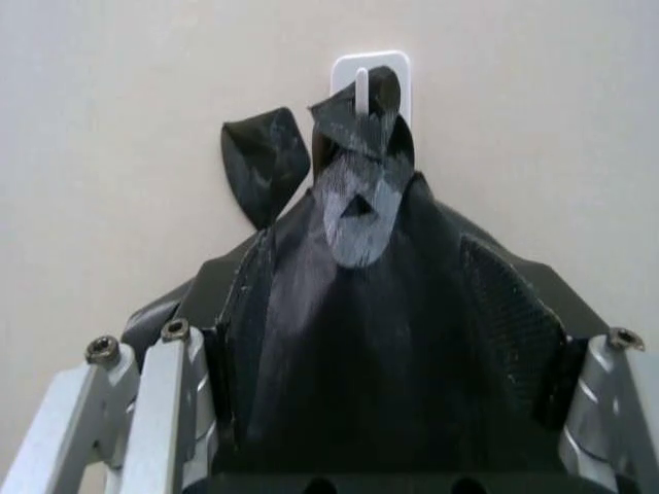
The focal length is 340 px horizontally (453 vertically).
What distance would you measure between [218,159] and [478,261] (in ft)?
0.59

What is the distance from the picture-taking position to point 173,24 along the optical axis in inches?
9.42

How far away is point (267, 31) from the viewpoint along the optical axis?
223mm

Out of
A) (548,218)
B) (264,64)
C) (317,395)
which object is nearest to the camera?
(317,395)

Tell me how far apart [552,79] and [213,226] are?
20.9cm

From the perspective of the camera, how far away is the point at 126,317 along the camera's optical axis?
234 mm

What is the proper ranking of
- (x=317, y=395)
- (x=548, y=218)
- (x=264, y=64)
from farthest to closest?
(x=264, y=64) → (x=548, y=218) → (x=317, y=395)

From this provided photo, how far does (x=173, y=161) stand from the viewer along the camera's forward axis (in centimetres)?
23.4

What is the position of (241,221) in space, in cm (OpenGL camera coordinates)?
(-5.5, 1.3, -22.0)

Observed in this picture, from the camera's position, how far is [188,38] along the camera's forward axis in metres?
0.24

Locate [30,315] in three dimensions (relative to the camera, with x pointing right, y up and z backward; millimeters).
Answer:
(-225, -38, -254)

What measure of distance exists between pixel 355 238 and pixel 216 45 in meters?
0.17

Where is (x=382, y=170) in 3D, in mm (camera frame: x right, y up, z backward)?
(21, 21, -122)

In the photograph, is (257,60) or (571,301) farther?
(257,60)

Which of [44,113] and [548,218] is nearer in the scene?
[548,218]

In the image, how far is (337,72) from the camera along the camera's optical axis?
209 mm

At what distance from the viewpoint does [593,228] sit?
167 mm

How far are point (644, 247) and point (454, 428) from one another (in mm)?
130

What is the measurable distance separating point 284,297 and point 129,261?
169 millimetres

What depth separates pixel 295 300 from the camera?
4.79 inches

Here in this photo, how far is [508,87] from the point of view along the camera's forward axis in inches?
7.18

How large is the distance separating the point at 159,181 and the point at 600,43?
271 mm

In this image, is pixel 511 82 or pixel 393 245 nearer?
pixel 393 245
